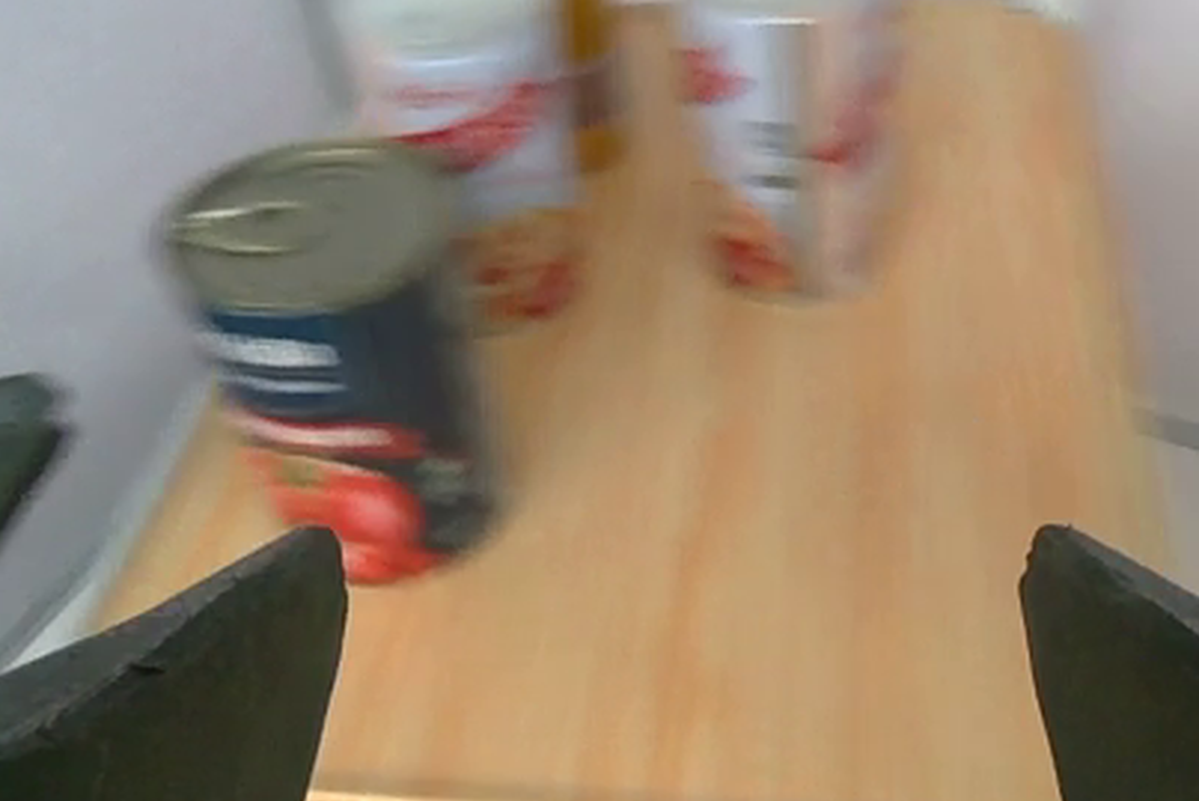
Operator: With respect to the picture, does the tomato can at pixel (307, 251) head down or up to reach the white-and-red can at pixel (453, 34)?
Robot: up
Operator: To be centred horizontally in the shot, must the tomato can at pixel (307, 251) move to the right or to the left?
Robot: right
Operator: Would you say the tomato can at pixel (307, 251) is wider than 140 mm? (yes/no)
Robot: no
